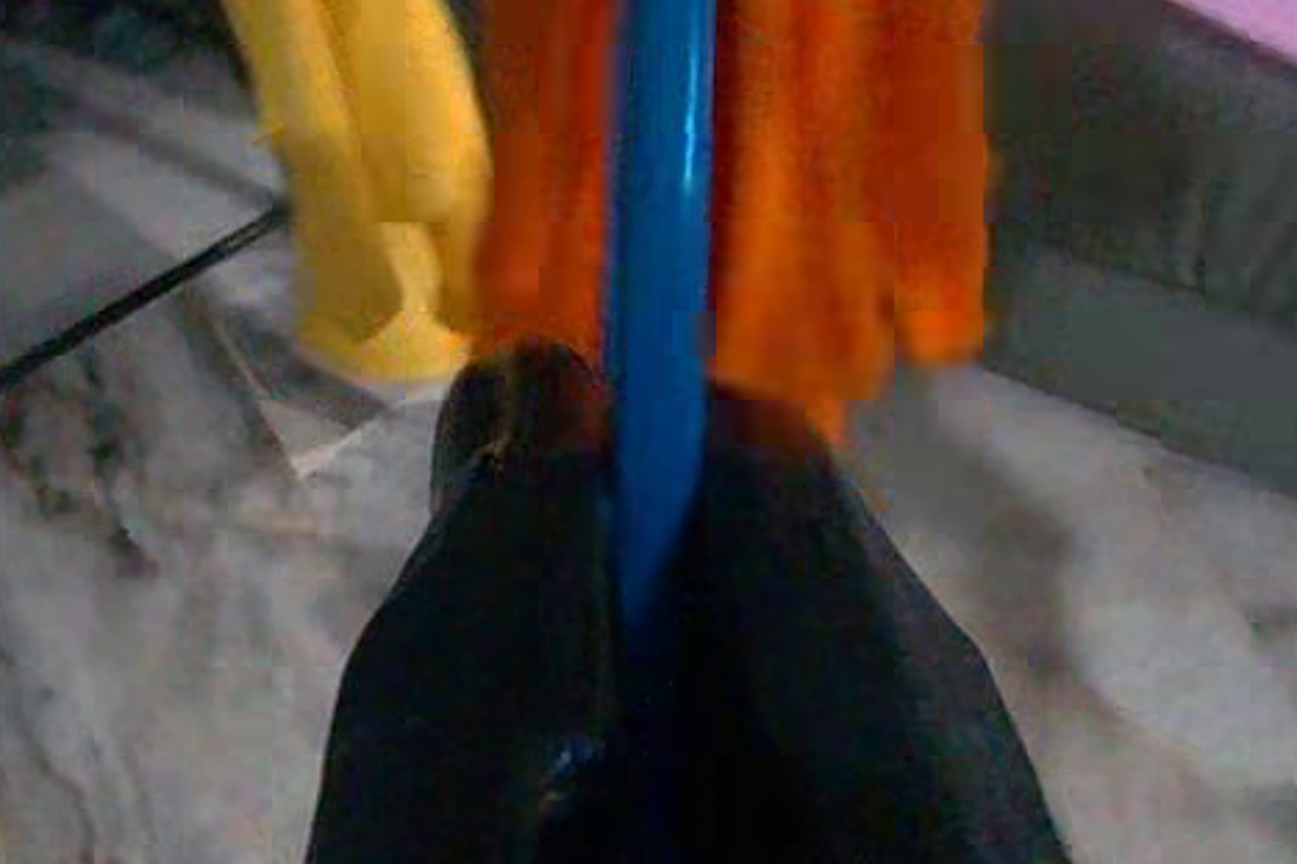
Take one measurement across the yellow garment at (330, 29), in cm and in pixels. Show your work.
True size ≈ 11.5 cm
Opposite edges: (243, 44), (446, 11)
Size in the image = √((446 - 243)² + (44 - 11)²) = 206 px
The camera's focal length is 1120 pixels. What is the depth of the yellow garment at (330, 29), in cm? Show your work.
Distance from the camera = focal length · true size / size in the image = 1120 · 11.5 / 206 = 62.5 cm
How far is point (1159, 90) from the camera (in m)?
0.682
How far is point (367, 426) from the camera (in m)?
0.968
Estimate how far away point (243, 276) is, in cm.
111.0
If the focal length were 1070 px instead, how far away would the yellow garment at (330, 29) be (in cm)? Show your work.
Distance from the camera = focal length · true size / size in the image = 1070 · 11.5 / 206 = 59.7 cm
